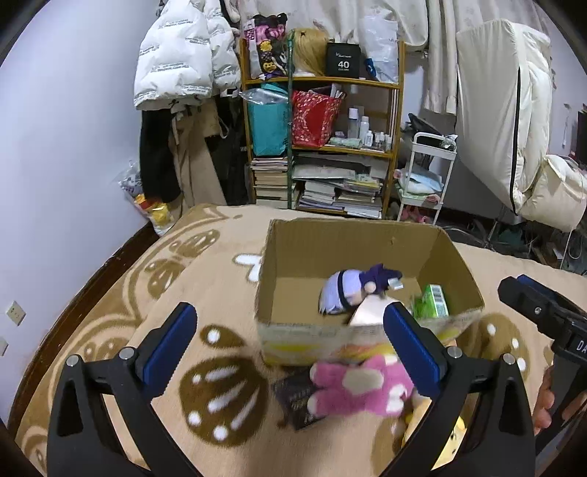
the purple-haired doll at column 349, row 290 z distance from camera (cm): 26
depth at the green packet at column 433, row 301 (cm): 24
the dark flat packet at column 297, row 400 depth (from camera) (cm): 19
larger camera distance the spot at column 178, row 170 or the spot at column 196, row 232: spot at column 178, row 170
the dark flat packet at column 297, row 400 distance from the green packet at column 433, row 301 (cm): 20
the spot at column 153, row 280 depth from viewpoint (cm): 36
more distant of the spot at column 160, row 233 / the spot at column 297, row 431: spot at column 160, row 233
